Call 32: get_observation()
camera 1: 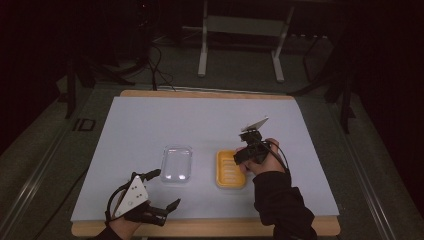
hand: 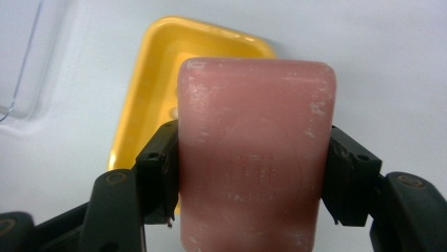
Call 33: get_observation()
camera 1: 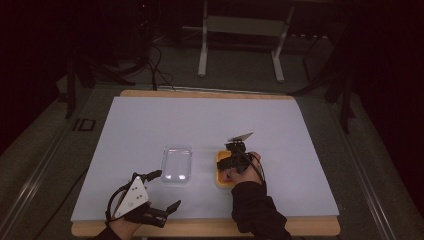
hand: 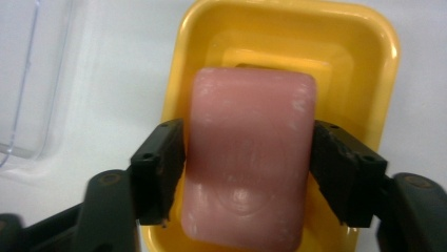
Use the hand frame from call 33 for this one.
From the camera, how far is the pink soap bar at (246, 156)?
7.7 cm.
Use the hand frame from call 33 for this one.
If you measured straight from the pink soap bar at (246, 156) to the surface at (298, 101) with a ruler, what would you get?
2.5 cm.
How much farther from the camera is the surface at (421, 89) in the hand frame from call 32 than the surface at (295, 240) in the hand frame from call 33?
9.9 cm.
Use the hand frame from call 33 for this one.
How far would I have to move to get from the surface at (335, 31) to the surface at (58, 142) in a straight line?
17.6 cm.
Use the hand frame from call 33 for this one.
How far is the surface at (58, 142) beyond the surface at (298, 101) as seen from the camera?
7.9 cm.
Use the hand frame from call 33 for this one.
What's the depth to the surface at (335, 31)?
9.9 cm.
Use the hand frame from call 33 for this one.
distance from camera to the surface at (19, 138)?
15.7 cm.
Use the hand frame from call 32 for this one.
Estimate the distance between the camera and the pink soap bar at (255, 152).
6.7 cm.
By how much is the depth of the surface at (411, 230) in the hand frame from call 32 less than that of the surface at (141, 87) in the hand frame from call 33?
9.5 cm.
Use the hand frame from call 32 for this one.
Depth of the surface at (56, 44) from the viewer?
19.3 cm.
